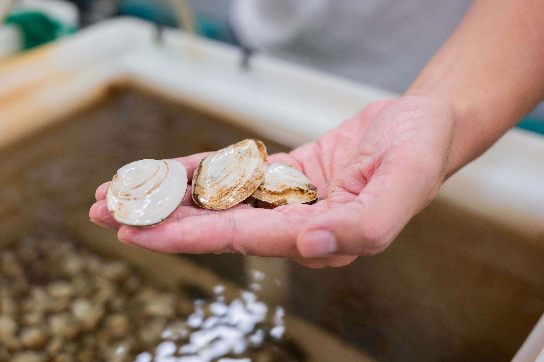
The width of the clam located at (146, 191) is 43 millimetres.
